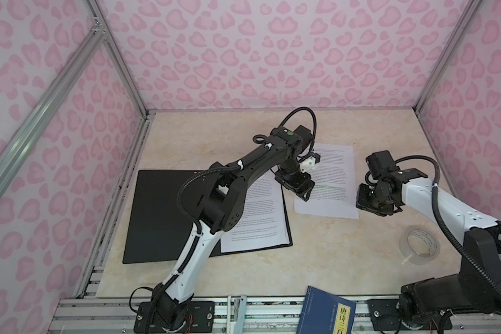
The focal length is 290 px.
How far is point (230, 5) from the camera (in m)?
0.929
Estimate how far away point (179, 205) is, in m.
0.543
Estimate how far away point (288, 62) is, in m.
1.088
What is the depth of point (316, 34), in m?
1.008
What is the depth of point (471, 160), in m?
0.980
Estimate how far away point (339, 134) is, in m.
1.150
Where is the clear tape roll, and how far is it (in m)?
(413, 249), 0.822 m
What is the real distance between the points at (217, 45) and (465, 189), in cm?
101.6
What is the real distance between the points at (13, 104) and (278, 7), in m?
0.754
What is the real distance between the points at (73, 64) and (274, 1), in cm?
62.0
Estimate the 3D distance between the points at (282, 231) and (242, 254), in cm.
13.6
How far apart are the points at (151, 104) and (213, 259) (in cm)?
71.6
